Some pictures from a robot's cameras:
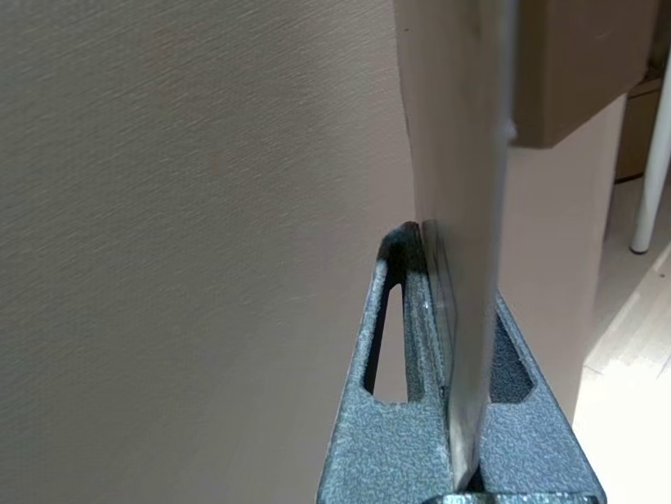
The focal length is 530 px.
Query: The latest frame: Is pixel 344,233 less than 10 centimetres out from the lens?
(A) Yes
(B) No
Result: B
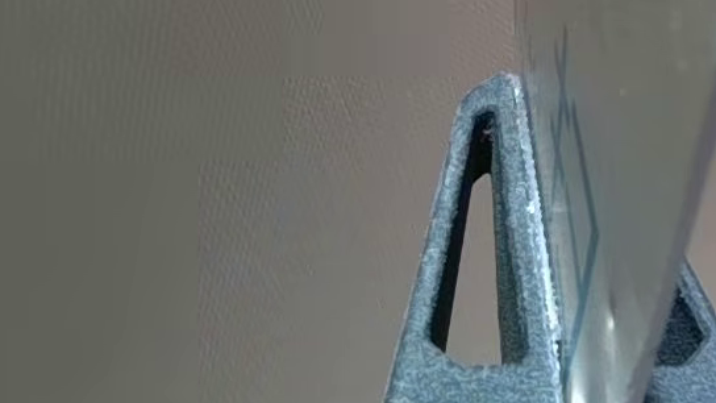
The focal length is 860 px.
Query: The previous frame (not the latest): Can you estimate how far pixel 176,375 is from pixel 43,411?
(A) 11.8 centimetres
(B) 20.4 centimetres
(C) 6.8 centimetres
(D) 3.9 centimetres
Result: D
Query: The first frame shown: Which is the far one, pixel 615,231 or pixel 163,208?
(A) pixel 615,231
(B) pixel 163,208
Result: A
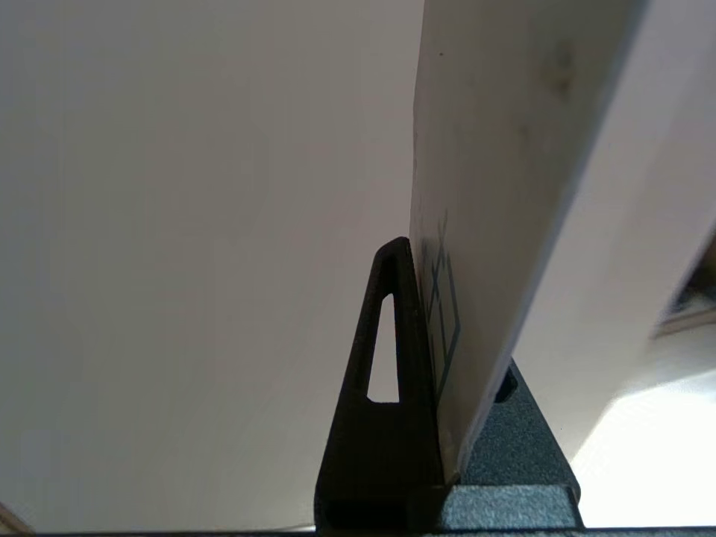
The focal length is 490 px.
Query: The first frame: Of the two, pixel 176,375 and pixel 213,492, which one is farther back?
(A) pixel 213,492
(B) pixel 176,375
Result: A
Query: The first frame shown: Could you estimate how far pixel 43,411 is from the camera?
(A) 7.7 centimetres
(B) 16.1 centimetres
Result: B
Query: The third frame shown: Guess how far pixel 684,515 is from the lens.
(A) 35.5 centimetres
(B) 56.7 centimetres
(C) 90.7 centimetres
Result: C
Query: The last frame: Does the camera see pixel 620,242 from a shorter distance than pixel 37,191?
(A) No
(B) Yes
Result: A
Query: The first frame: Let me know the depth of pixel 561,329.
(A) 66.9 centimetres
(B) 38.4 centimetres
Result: B
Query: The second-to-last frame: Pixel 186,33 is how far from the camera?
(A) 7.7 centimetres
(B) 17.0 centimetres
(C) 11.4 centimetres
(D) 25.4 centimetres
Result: B
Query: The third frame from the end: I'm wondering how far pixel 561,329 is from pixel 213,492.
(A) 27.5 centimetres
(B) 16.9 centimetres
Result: A
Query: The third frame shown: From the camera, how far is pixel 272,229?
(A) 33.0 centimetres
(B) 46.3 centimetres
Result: B
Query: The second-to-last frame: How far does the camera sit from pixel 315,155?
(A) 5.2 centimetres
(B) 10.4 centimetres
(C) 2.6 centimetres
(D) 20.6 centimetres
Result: D
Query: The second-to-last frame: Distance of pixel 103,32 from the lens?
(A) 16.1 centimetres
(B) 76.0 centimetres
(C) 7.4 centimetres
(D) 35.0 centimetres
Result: A
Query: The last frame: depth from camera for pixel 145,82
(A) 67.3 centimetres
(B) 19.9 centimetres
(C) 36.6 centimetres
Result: C
